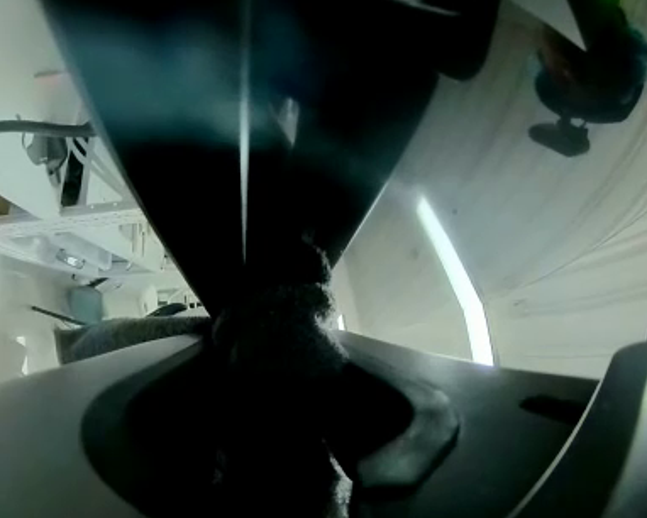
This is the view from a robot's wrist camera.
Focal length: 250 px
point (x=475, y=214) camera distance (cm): 209.4
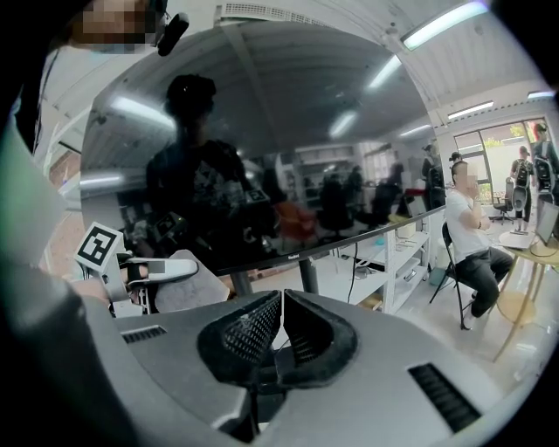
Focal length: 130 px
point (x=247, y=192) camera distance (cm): 21.3
